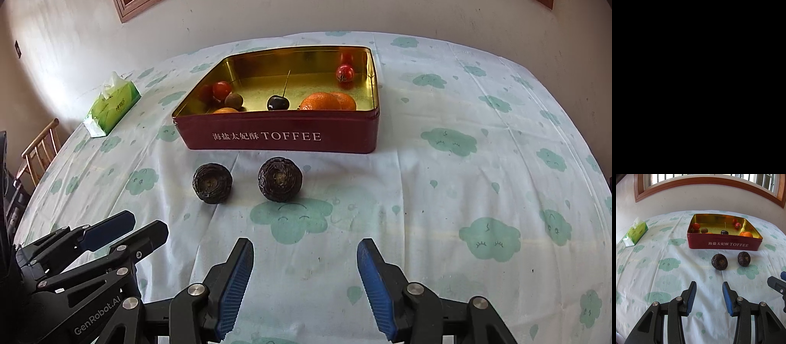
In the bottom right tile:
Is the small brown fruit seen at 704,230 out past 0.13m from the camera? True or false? true
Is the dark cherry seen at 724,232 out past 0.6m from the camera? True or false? false
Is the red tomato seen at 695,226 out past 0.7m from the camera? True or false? false
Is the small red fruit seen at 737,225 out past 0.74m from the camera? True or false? false
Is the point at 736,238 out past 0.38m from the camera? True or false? false
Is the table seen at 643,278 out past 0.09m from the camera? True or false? true
